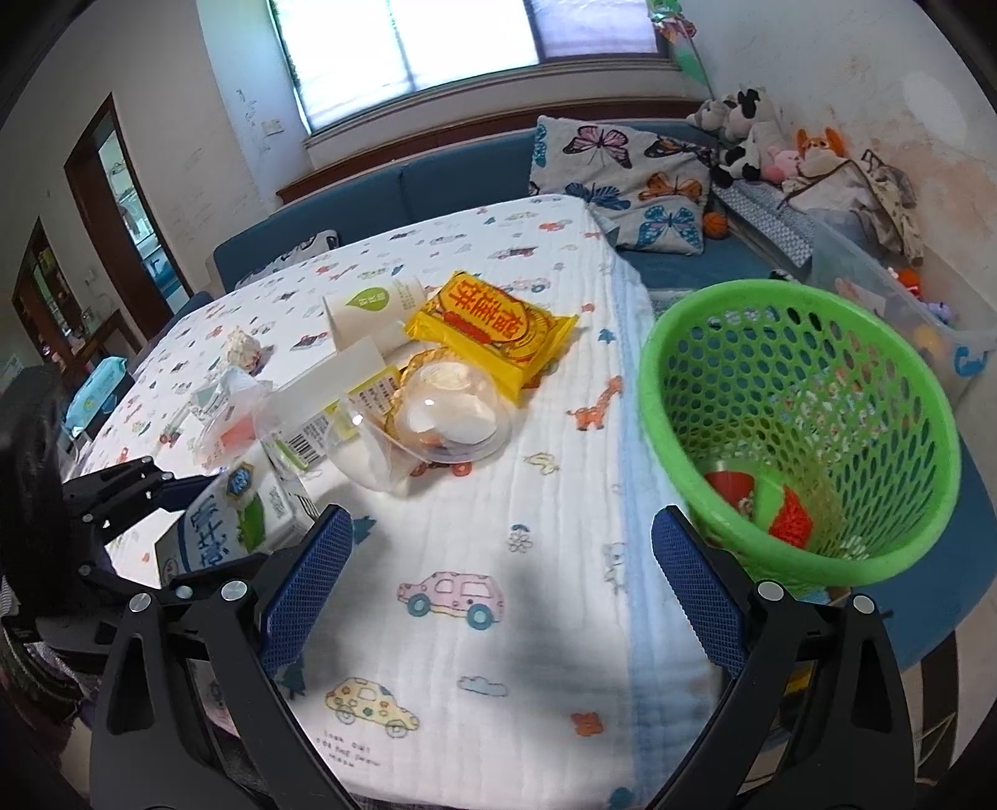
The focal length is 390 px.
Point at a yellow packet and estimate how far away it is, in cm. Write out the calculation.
Pixel: (510, 336)
Edges: (437, 291), (548, 360)
Apparent span = sqrt((548 - 437)^2 + (360 - 291)^2) = 131 px
Actual span: about 8.8 cm
Distance from the camera = focal length * actual span / apparent span = 390 * 8.8 / 131 = 26.2 cm
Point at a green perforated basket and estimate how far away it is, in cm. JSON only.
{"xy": [777, 381], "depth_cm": 31.9}
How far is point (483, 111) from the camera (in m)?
1.519
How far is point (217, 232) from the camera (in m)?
1.409
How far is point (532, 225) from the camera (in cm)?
47.7
